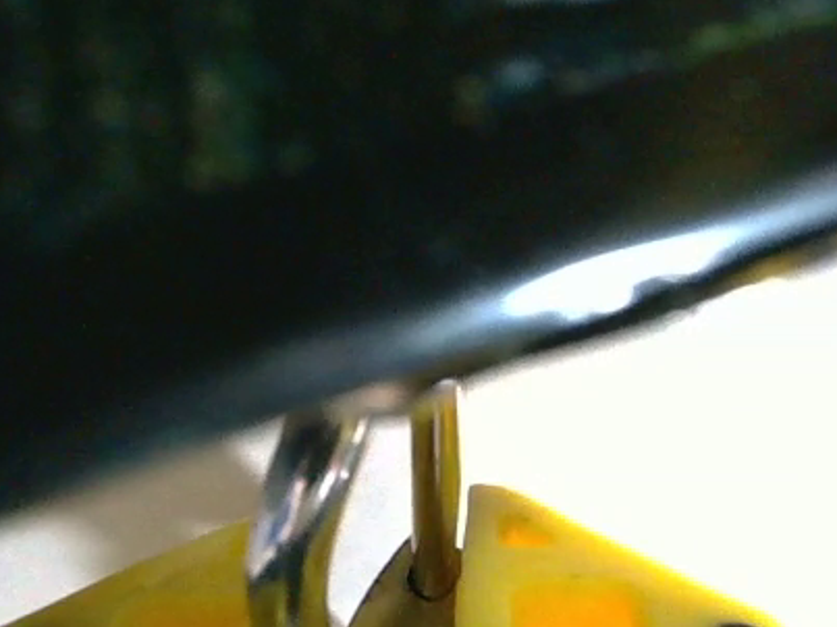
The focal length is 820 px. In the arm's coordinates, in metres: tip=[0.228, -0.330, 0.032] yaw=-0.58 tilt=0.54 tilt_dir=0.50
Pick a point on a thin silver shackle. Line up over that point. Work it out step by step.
Thin silver shackle: at (293, 540)
Spot straight below the gripper: (344, 500)
Offset right in the image ≈ -0.011 m
Offset up in the image ≈ 0.005 m (as if seen from straight overhead; perspective puts the point's pixel below the landing spot)
Image right, in the arm's axes = (cos(yaw), sin(yaw)) = (cos(-0.58), sin(-0.58)) = (0.836, -0.548)
Image up, in the arm's axes = (-sin(yaw), cos(yaw)) = (0.548, 0.836)
Move = offset right × image right + offset up × image up = -0.011 × (0.836, -0.548) + 0.005 × (0.548, 0.836) = (-0.006, 0.010) m
New position = tip + move = (0.228, -0.330) + (-0.006, 0.010) = (0.222, -0.320) m
Distance to move = √((-0.006)² + 0.010²) = 0.012 m
Lined up before the move (within 0.02 m)? 0.012 < 0.02, so yes
